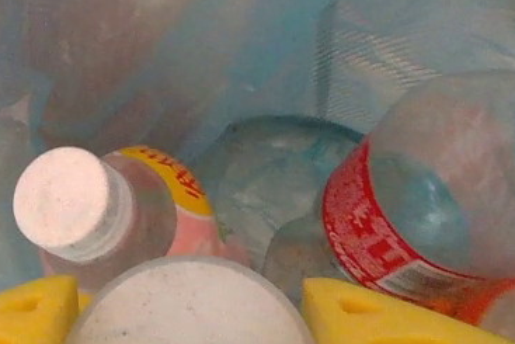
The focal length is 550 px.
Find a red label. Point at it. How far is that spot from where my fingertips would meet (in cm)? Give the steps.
Where the fingertips would meet: at (191, 308), depth ≈ 9.3 cm
Red label: at (380, 260), depth ≈ 18.6 cm
Forward = object depth - fingertip depth = 18.6 - 9.3 = 9.3 cm
Right of the fingertips ≈ 6.5 cm
Down from the fingertips ≈ 1.9 cm
Distance = √(forward² + right² + down²) = √(9.3² + 6.5² + 1.9²) = 11.5 cm
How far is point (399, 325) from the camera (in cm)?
7.2
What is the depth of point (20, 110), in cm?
20.8
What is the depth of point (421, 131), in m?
0.177
